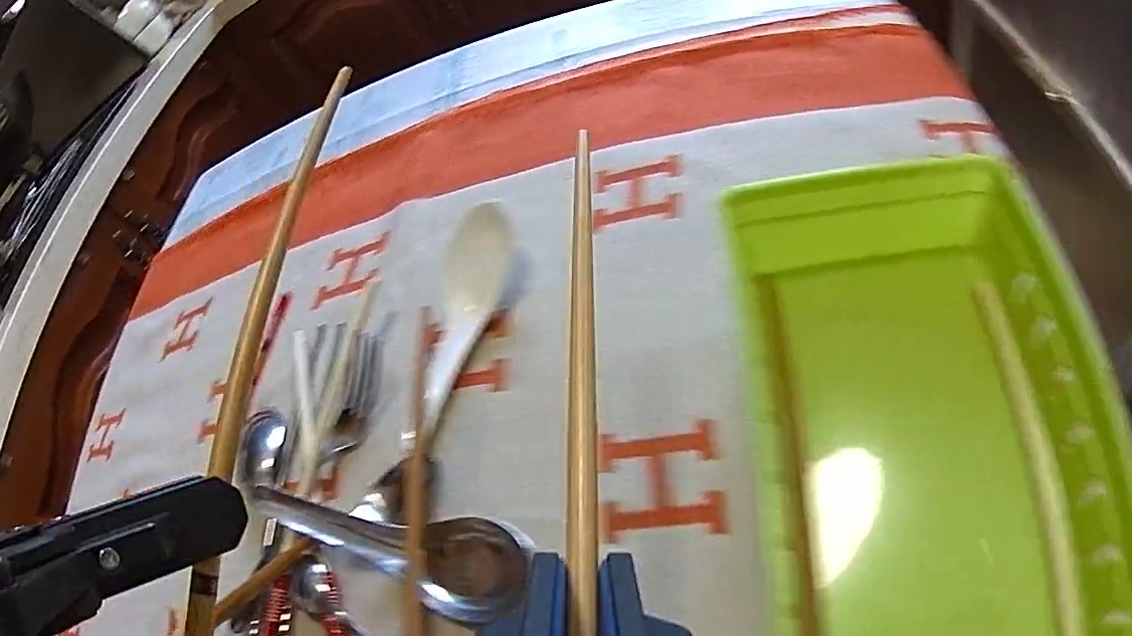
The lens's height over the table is 8.3 inches.
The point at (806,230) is 0.9 inches above the table.
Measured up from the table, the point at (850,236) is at 0.6 inches.
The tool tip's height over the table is 3.4 inches.
